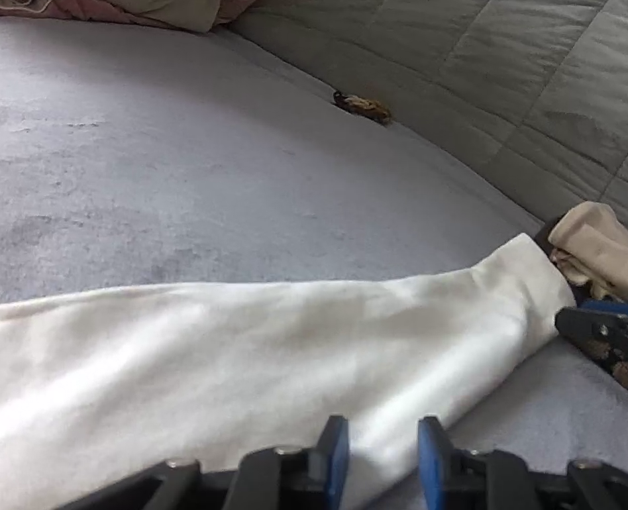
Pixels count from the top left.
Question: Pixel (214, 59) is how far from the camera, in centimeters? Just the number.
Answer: 59

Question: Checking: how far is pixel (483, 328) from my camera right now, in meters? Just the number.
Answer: 0.25

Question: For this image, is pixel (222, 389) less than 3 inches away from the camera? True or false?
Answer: False.

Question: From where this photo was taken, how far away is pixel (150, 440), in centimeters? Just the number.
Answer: 13

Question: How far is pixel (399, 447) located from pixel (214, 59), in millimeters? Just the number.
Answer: 559

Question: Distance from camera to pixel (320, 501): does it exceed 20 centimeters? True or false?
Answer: False.

